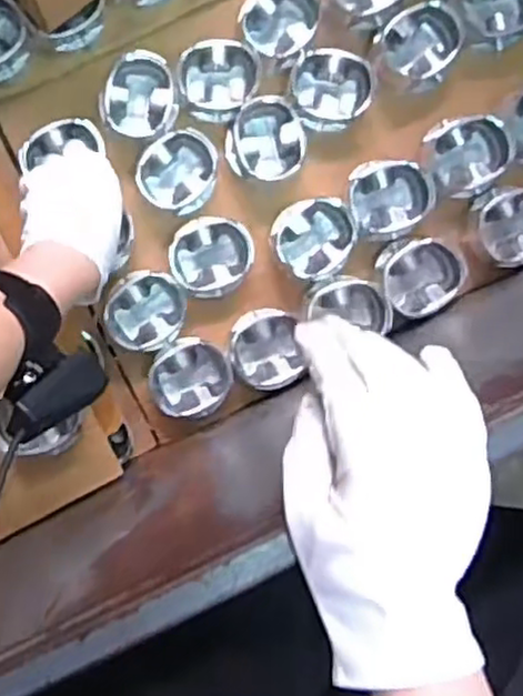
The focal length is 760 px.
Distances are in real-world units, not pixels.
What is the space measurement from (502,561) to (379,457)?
249 mm

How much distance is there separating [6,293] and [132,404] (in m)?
0.299

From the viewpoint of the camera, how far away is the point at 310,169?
78.2cm

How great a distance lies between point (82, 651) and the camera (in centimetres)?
38.2

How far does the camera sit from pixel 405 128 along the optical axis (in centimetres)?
75.7

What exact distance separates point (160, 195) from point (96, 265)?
0.648 feet

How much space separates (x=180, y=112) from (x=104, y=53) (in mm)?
105

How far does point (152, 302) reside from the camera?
72.6 centimetres

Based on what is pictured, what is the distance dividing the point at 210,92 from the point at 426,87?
0.672ft

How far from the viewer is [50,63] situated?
2.322ft

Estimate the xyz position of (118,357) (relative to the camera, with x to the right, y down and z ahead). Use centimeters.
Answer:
(-14.3, 0.8, 73.1)

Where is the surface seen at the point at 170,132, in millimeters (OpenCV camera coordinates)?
(-88, -201, 694)

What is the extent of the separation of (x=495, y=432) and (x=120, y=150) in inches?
18.26

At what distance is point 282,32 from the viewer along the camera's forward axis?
722mm

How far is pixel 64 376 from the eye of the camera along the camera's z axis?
468mm

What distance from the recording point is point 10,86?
27.44 inches

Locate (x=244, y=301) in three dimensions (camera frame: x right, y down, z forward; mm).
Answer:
(-21, -47, 744)

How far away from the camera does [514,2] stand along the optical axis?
740mm
